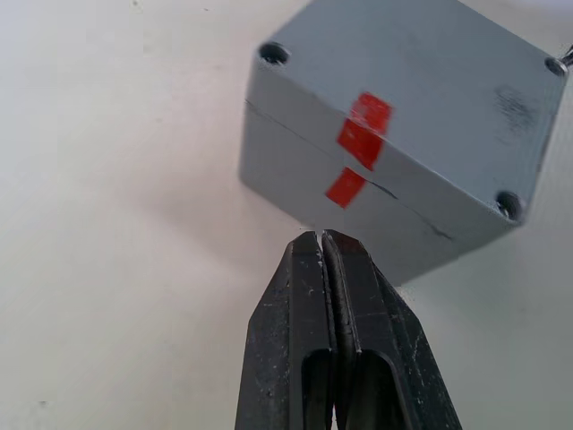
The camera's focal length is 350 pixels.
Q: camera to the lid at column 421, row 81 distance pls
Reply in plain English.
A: The lid at column 421, row 81 appears at a camera distance of 9.3 cm.
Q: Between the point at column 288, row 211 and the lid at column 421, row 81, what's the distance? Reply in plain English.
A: A straight line from the point at column 288, row 211 to the lid at column 421, row 81 would be 6.1 cm long.
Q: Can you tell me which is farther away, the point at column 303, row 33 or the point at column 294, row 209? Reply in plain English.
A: For the point at column 303, row 33 versus the point at column 294, row 209, the deeper object is the point at column 294, row 209.
